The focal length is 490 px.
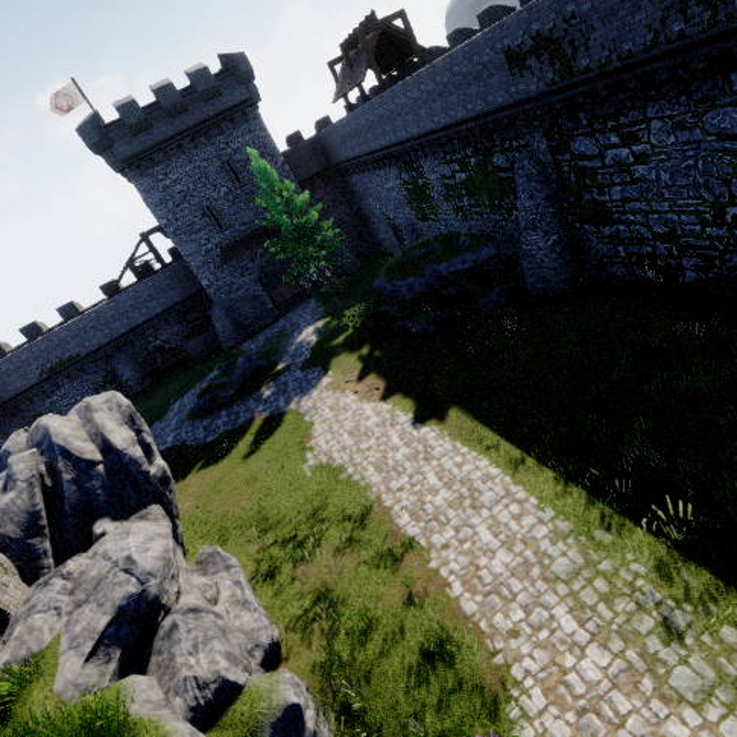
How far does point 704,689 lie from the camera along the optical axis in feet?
24.8

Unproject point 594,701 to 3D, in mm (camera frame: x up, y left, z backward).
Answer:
(-5385, -3710, -8128)

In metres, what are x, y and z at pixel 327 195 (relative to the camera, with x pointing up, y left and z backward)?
(14.59, 3.37, -39.97)

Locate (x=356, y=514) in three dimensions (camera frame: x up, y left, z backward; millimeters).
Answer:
(-3978, 297, -13825)

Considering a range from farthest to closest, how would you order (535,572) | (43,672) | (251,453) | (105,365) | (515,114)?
(105,365)
(251,453)
(515,114)
(535,572)
(43,672)

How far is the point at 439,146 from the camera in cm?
2357

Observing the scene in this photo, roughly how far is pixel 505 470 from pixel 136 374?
109 ft

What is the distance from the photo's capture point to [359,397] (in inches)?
822

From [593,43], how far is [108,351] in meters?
37.6

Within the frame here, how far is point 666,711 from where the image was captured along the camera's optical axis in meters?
7.58

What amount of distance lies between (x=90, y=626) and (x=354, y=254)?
36.0m

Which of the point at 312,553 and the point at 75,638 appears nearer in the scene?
the point at 75,638

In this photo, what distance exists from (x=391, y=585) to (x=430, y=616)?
4.46 feet

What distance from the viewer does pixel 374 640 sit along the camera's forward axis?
10836mm

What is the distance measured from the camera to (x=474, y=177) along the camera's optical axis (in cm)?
2272

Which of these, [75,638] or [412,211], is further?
[412,211]

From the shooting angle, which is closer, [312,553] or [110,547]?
[110,547]

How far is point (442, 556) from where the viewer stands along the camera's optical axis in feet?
39.2

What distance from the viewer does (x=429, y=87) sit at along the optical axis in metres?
20.7

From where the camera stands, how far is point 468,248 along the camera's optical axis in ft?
72.0

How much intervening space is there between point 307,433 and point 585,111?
15.4 m

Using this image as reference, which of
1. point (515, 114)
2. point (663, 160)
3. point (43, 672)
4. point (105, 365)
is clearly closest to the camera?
point (43, 672)

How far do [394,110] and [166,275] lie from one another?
2235 centimetres
